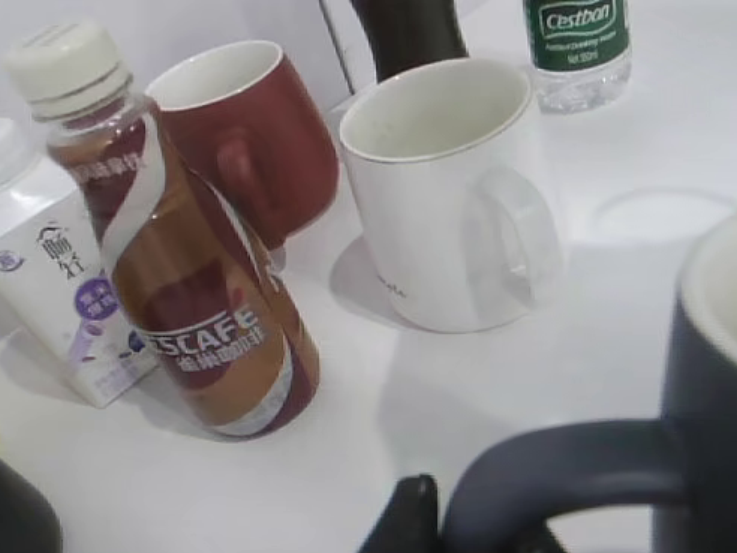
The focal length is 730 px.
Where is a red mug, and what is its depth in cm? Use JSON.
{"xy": [246, 137], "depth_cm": 37.0}
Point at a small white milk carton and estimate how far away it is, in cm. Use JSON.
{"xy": [47, 283], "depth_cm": 30.5}
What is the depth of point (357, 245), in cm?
39.0
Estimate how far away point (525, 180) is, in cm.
26.8
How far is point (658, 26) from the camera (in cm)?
49.1
